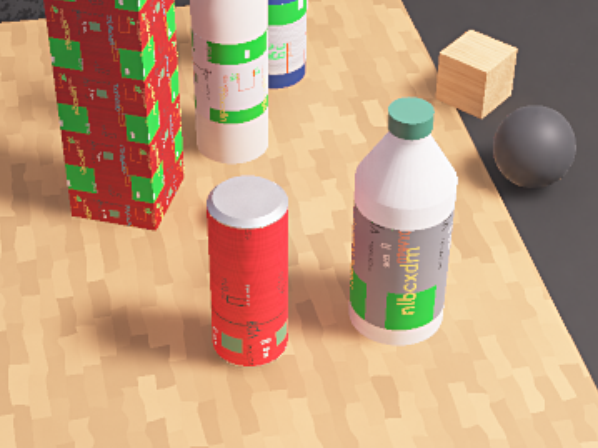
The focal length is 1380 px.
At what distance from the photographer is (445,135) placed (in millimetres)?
1176

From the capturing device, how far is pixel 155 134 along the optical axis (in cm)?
103.2

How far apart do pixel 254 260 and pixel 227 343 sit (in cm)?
8.2

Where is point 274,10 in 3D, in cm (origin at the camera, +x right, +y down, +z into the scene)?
(-2.1, -18.0, 117.6)

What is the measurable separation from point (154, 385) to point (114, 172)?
183 mm

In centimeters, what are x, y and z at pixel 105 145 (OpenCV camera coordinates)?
(-14.3, -5.8, 103.3)

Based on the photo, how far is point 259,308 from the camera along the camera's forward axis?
923mm

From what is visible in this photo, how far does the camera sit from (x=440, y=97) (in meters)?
1.213

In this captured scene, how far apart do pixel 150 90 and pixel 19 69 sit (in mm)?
284

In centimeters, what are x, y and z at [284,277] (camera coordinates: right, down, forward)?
(-1.0, 3.6, 92.3)

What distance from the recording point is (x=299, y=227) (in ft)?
3.545

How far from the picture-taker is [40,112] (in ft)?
3.920

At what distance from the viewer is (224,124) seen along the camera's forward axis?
1.117m

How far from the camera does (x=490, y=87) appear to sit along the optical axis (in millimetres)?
1182

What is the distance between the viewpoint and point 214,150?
113.8 cm
